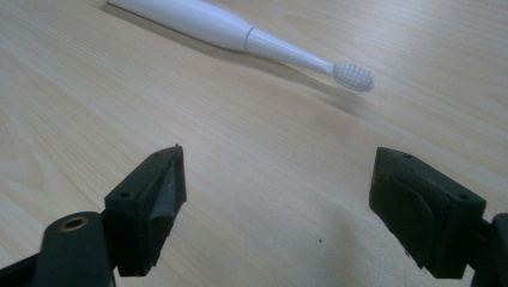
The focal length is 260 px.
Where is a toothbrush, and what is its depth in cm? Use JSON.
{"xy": [197, 18], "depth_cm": 17.9}
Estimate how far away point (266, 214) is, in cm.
12.9
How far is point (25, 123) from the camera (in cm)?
16.1
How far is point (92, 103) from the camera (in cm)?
16.8
